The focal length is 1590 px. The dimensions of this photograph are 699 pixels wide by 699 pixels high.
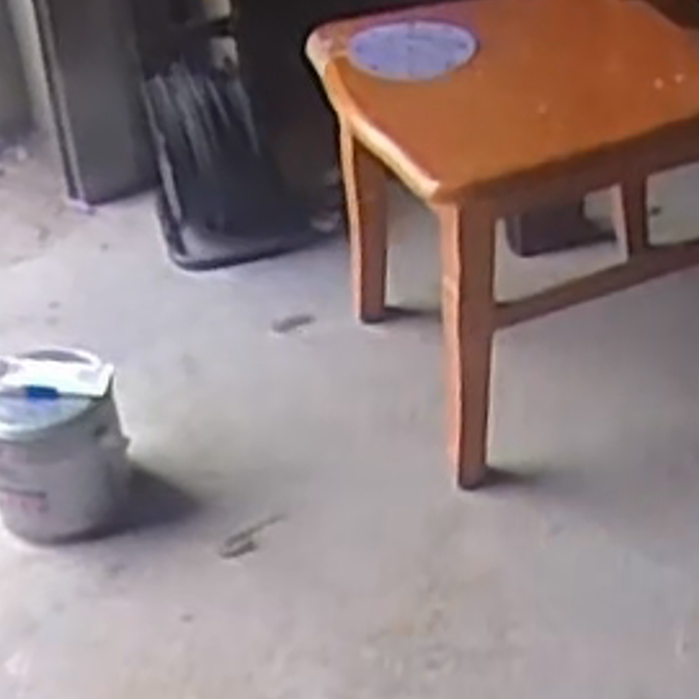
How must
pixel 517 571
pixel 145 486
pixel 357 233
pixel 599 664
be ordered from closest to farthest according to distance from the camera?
pixel 599 664 < pixel 517 571 < pixel 145 486 < pixel 357 233

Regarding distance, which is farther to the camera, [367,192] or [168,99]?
[168,99]

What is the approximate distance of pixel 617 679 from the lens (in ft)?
4.762

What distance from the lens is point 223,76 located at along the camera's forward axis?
219.2 cm

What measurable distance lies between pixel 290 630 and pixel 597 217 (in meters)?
0.820

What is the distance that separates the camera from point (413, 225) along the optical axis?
2.066 m

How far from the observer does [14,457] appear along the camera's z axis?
171.4cm

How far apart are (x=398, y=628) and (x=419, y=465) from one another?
1.001 feet

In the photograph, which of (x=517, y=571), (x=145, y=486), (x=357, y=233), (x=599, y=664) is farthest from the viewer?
(x=357, y=233)

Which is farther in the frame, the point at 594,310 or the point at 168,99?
the point at 168,99

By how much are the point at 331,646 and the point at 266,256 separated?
31.49 inches

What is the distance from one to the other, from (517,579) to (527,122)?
1.555 ft

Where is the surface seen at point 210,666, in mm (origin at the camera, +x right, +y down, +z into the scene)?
(-135, 312, 1597)

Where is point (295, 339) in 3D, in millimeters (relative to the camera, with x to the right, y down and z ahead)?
(-67, -13, 2009)

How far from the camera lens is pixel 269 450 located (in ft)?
6.164

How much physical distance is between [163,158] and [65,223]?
202 mm

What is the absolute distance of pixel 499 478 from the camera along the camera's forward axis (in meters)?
1.791

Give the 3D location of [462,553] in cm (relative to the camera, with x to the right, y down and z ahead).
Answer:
(12.0, 21.5, 168.1)

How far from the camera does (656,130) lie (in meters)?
1.668

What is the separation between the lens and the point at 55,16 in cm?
227.3

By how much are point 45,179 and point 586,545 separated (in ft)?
3.869

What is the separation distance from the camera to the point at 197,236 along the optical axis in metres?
2.253
